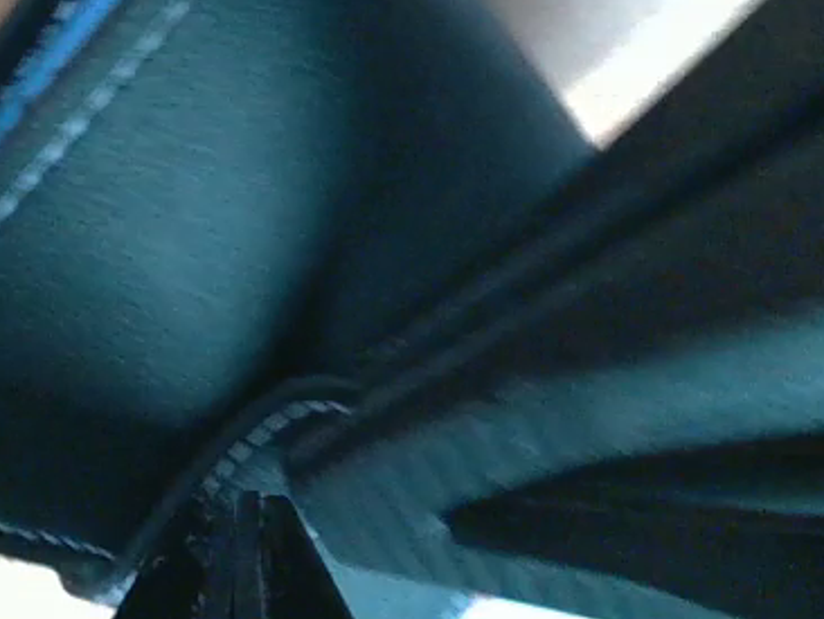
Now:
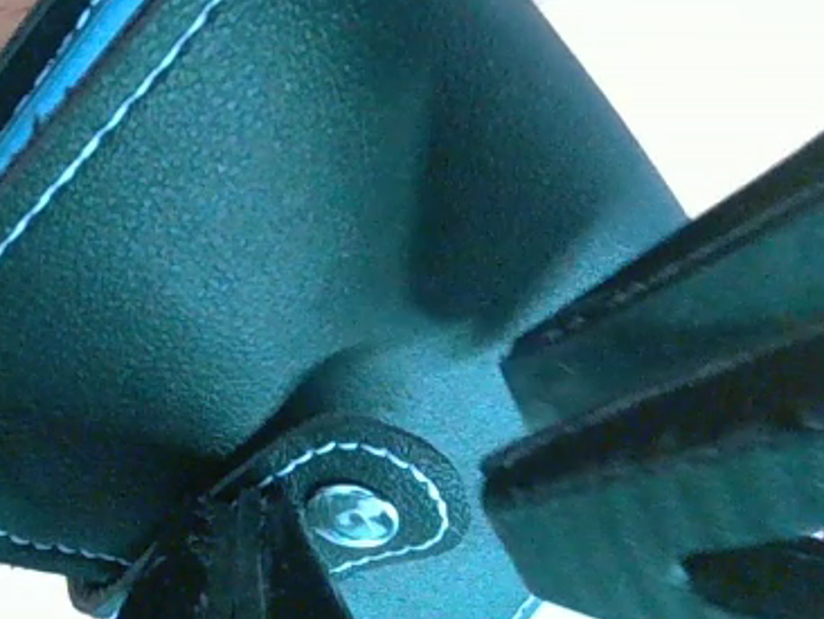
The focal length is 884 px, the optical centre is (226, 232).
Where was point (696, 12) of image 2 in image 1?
out of view
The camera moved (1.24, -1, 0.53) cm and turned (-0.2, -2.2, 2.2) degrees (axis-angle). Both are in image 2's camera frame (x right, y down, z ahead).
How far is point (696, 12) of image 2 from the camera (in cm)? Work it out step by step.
In image 1: out of view, so can't triangulate
Estimated depth ≈ 12.6 cm
